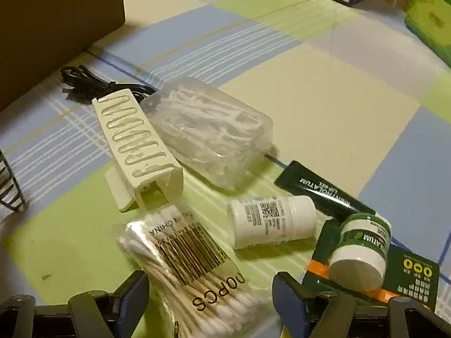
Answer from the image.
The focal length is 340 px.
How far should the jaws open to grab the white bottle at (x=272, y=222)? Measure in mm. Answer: 25 mm, roughly.
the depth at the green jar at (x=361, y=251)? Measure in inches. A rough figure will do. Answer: I'd say 6 in.
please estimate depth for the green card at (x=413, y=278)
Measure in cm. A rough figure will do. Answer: I'd say 18 cm.
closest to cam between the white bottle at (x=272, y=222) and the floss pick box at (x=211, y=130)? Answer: The white bottle.
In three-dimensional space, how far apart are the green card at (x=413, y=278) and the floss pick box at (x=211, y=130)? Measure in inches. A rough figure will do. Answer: Around 7 in, point to point.
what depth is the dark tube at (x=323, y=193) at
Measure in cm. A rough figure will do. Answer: 21 cm from the camera.
